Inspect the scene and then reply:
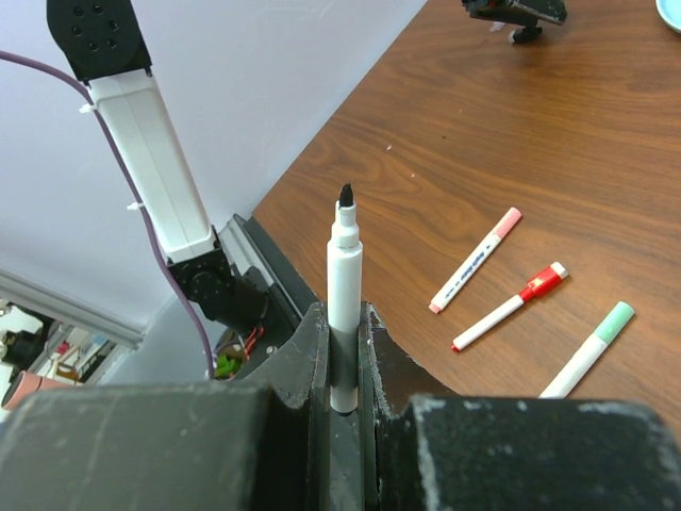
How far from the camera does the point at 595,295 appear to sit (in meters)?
0.313

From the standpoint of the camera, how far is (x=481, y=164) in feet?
1.502

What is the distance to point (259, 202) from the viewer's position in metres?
0.817

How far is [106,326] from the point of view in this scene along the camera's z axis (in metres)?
0.755

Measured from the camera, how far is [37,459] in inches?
1.22

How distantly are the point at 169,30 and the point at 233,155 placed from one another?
21.1 centimetres

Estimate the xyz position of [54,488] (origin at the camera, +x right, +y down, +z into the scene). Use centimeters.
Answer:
(-2.1, 1.6, 3.0)

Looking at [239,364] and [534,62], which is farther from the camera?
[239,364]

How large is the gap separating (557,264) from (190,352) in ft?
1.779

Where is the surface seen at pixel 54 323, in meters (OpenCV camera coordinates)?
(-0.949, 0.197, 1.334)

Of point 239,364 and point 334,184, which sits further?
point 334,184

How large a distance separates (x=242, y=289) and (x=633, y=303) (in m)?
0.412

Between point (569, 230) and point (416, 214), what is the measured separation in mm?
175

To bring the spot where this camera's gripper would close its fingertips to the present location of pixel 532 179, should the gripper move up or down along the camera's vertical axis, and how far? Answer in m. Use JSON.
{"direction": "up", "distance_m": 0.098}

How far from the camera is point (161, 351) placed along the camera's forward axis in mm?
722

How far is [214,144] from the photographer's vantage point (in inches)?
28.42

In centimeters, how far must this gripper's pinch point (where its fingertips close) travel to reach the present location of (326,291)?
37.7

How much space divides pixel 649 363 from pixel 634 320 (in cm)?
3.1

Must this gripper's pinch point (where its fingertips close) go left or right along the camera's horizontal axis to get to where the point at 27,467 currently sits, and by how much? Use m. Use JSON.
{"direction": "left", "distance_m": 0.022}

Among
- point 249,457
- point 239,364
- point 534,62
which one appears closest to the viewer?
point 249,457

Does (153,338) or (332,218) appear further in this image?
(153,338)

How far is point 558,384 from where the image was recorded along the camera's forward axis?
0.290m

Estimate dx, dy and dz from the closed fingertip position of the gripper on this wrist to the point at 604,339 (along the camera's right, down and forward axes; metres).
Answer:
(0.179, 0.035, 0.137)

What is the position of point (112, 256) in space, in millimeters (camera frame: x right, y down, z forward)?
(-415, -11, 728)

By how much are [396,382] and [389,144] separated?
0.553 meters

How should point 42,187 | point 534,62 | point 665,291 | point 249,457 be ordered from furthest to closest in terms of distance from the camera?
1. point 42,187
2. point 534,62
3. point 665,291
4. point 249,457

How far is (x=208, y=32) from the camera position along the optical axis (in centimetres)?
64.3
